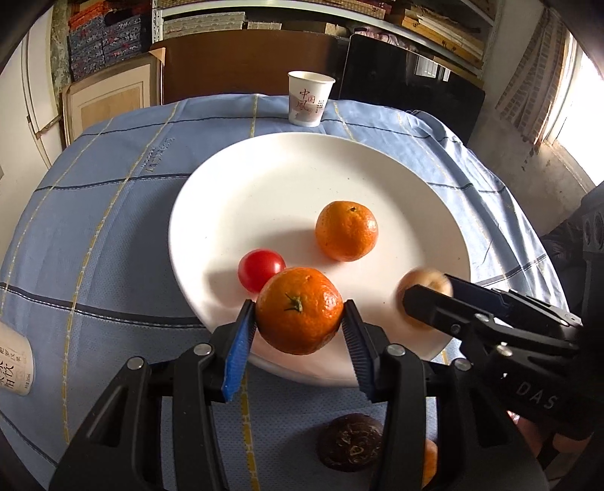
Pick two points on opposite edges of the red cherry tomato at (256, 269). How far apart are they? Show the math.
Real span ≈ 3.0 cm
Edge pixels: (241, 284), (275, 251)
Span in pixels = sqrt((275 - 241)^2 + (284 - 251)^2) = 47 px
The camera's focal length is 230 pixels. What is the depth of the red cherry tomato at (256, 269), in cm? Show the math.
Distance = focal length * real span / span in pixels = 230 * 3.0 / 47 = 14.7 cm
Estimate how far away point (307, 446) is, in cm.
10.6
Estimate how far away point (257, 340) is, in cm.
11.9
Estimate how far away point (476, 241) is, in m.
0.241
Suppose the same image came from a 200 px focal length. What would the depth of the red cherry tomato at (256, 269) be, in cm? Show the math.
Distance = focal length * real span / span in pixels = 200 * 3.0 / 47 = 12.8 cm
